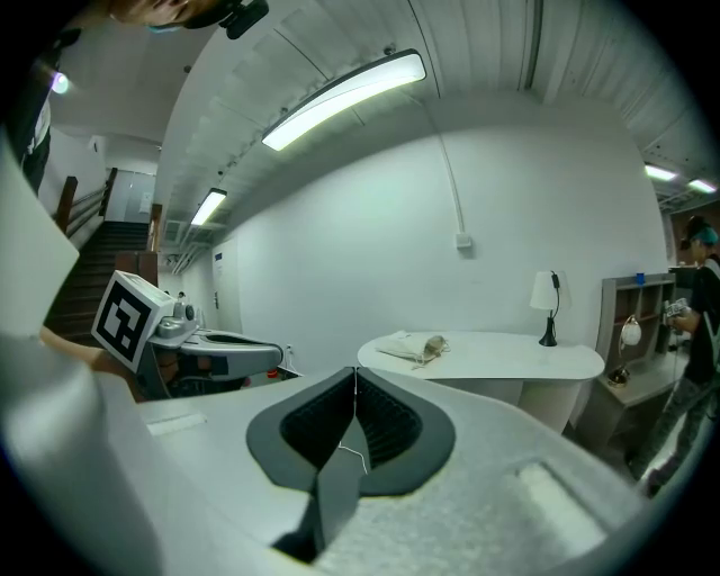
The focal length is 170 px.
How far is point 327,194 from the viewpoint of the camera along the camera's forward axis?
56.54 inches

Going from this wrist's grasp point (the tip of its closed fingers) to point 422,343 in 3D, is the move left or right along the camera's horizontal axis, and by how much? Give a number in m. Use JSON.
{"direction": "right", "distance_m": 0.288}

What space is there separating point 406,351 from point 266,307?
75.20 inches

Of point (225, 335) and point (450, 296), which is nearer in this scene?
point (225, 335)

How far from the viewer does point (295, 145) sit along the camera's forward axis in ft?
4.733

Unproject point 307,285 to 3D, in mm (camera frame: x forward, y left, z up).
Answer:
(1620, 504, 13)

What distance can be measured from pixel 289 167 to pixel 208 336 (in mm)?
2243

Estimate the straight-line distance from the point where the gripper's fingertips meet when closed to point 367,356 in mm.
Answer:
769

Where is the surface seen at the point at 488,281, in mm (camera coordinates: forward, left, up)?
(894, -799, 29)

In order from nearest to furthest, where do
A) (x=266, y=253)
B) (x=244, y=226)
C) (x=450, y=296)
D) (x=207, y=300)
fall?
(x=450, y=296), (x=266, y=253), (x=244, y=226), (x=207, y=300)

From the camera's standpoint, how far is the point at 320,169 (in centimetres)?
147.4

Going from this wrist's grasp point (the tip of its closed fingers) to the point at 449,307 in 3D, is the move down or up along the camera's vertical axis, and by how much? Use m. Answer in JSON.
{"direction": "down", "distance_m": 0.086}

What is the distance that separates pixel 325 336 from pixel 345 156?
1687 millimetres

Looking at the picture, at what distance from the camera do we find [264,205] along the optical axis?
195.1cm

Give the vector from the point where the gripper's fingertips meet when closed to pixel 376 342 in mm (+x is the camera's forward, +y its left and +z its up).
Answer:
(868, -110, -281)

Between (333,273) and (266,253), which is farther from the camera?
(266,253)

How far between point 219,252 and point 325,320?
2.746m

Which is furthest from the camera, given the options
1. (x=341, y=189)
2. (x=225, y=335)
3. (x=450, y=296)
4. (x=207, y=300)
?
(x=207, y=300)

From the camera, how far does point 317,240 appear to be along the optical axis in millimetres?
1524

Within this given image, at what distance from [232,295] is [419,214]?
117.29 inches

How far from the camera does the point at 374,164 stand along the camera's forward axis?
1.200 metres

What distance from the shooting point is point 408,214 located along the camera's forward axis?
1.108 m

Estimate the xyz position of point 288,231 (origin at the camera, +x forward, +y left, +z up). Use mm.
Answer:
(1721, 768, 604)

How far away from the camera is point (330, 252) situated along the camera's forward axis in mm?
1459

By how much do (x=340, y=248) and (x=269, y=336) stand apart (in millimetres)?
1554

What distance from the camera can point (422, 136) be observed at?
0.986 meters

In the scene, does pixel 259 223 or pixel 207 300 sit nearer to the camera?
pixel 259 223
